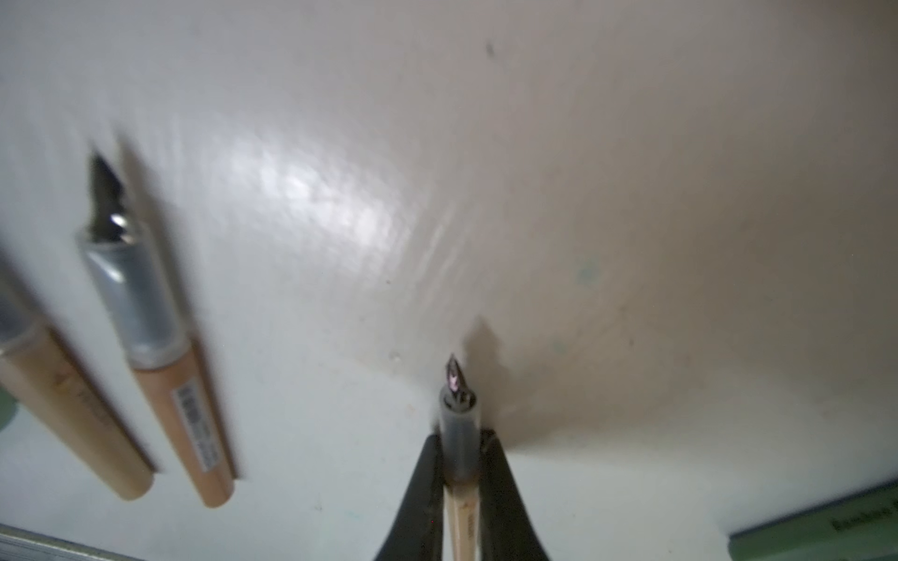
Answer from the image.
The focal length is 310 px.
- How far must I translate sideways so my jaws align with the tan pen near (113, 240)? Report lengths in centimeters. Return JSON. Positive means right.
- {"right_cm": -6.4}
